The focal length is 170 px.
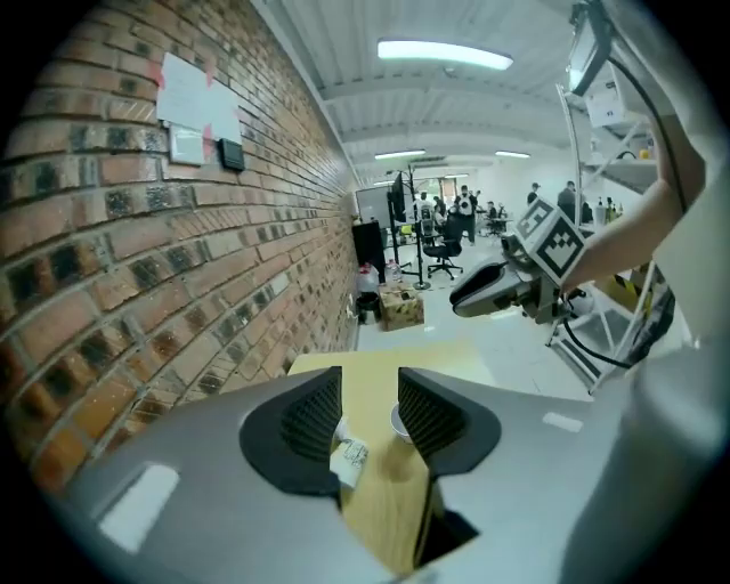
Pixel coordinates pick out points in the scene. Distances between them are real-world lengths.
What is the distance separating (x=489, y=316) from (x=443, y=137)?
3.80 metres

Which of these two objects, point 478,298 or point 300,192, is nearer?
point 478,298

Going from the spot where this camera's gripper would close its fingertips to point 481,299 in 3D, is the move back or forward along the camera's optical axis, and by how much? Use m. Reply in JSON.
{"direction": "forward", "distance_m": 0.094}

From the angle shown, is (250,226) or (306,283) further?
(306,283)

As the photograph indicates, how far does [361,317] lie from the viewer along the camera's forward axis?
1961mm

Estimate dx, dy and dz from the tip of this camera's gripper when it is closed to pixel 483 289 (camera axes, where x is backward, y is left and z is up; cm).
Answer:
(-10.4, -15.2, 4.7)

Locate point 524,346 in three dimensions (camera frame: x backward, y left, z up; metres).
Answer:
(-1.201, -1.421, -0.560)

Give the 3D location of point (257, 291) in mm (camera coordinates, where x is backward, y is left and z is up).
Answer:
(-452, 322, -19)

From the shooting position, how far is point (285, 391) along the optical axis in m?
0.07

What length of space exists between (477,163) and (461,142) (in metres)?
0.87

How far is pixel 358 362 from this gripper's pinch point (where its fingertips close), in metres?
0.46

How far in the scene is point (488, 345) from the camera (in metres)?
1.35

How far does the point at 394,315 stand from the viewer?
1.70 metres

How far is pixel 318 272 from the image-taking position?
97.2cm

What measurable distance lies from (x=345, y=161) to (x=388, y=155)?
140.7cm

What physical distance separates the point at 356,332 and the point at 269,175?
5.002ft

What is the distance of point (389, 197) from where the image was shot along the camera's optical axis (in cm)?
268.6

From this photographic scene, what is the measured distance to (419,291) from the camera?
8.210ft

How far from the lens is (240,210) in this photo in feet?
1.31

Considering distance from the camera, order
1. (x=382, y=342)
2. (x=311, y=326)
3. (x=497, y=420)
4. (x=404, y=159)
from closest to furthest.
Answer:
(x=497, y=420) → (x=311, y=326) → (x=382, y=342) → (x=404, y=159)

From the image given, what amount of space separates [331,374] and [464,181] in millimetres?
5129

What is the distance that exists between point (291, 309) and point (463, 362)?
61.8cm

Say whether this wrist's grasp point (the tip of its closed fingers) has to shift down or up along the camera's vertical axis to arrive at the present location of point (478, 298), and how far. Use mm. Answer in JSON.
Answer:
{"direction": "up", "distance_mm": 35}

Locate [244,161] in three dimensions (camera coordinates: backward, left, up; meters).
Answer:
(-0.402, 0.385, 0.387)

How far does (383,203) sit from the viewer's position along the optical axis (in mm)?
3105

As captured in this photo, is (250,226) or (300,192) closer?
(250,226)

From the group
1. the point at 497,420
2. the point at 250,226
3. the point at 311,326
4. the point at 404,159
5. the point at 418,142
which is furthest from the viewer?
the point at 404,159
